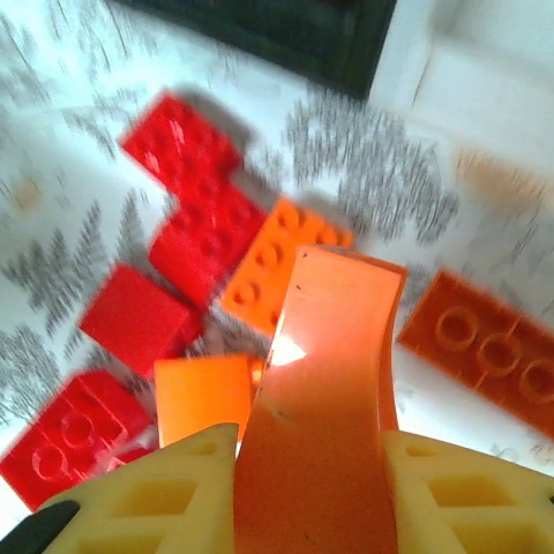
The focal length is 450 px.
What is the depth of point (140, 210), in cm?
19.7
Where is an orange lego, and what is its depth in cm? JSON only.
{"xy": [203, 392], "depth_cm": 15.5}
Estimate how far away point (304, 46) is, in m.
0.159
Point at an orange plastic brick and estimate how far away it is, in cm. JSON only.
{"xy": [524, 368], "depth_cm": 15.1}
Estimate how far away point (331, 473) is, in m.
0.079
